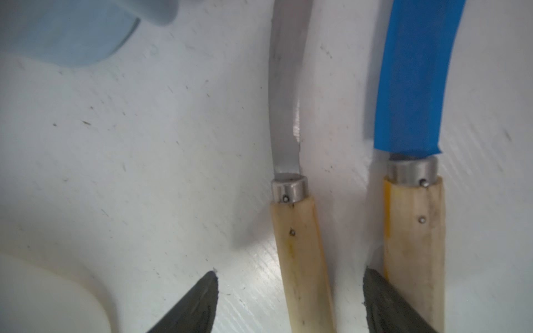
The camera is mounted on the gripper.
Operator: Left or right: where is the blue blade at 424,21 relative to the jaws? Tell me briefly.
Robot: The answer is right.
Operator: What planar move lines the claw up with the grey-bladed small sickle at 291,16, no forward motion? Give it in mm. Tell me briefly.
Robot: Shift it 1mm right and 106mm up.
Operator: How far does the TCP still need to travel forward to reach the level of the grey-bladed small sickle at 291,16? Give it in mm. Tell me briefly.
Robot: About 26mm.
Operator: if the hand moves 33mm straight ahead, does it still fall short of the blue blade
Answer yes or no.
Robot: no
